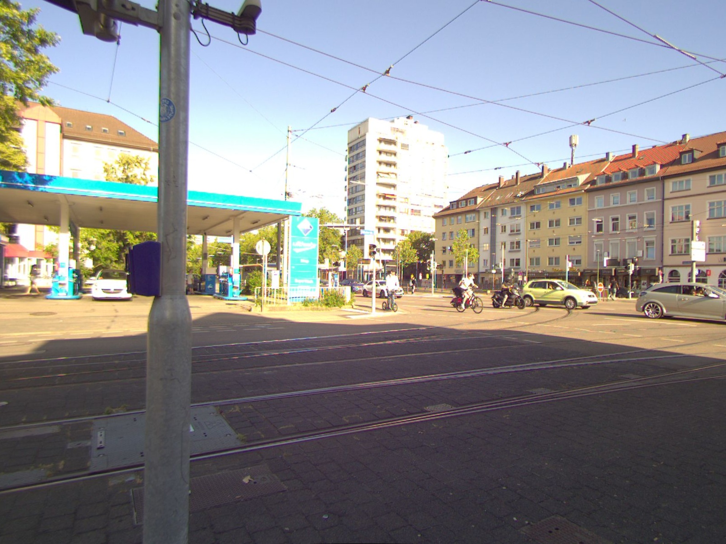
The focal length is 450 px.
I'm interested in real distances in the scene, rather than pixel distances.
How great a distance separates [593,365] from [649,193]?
60.0m

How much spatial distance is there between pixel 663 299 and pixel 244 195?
1898cm

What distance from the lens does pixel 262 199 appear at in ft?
76.3

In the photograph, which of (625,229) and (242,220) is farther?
(625,229)

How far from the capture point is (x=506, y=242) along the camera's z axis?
75632mm

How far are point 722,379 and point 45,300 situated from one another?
70.8ft

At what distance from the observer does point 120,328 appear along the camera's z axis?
11928mm

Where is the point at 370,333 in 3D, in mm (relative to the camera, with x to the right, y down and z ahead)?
(171, 1408, 10537)

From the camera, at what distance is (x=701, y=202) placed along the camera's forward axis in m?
51.0

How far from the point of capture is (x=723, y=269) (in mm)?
51329

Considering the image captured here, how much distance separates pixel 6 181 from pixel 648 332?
23243mm

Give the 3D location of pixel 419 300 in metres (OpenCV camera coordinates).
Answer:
(3.52, 1.71, 27.75)

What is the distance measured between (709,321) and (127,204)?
25653mm

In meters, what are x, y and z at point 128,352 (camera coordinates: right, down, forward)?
(-3.95, 1.31, 7.52)

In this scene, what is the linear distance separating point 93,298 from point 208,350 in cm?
1545

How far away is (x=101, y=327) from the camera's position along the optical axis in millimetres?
12716

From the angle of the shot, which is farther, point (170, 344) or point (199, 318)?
point (199, 318)

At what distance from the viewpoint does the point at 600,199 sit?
61.5 metres

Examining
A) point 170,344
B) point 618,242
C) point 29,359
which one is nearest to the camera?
point 29,359

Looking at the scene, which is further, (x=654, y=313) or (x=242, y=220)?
(x=242, y=220)

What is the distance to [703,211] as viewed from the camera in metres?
51.0

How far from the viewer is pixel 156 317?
14651 millimetres

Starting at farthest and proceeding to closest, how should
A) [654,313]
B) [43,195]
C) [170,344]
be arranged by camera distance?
[43,195], [654,313], [170,344]
